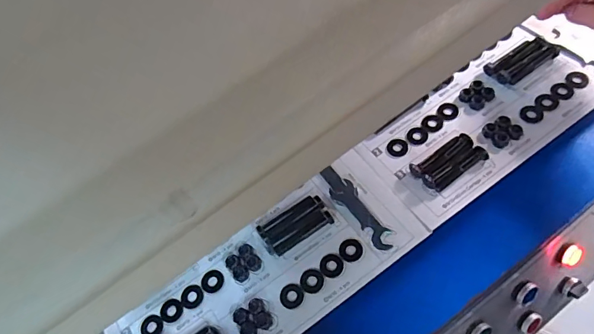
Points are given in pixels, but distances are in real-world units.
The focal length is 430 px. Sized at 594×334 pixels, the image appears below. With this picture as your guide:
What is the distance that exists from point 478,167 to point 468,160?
0.015 m

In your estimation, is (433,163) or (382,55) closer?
(382,55)

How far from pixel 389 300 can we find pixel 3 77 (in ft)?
1.345

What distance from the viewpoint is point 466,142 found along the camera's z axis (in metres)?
0.471

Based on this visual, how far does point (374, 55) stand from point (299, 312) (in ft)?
1.146

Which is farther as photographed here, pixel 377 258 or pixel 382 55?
pixel 377 258

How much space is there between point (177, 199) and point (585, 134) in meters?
0.533

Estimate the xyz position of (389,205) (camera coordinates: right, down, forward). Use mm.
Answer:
(99, 41, 463)

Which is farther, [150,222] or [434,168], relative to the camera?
[434,168]

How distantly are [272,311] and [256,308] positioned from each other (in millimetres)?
16

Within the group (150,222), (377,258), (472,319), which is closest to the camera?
(150,222)

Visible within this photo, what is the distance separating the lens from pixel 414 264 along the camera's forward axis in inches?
18.51

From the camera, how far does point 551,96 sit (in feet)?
1.636

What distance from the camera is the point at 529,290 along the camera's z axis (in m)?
0.490

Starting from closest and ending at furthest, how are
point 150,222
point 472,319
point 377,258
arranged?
1. point 150,222
2. point 377,258
3. point 472,319

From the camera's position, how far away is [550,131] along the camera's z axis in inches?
18.85

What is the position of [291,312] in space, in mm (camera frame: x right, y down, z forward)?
(-6, 145, 428)

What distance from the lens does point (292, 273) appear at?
17.60 inches

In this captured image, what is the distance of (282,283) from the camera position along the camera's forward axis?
44.3 centimetres

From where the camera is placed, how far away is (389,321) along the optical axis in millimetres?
466

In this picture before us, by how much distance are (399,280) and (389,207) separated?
8.1cm

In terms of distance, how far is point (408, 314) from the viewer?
472mm

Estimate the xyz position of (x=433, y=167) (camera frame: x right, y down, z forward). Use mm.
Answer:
(149, 0, 470)
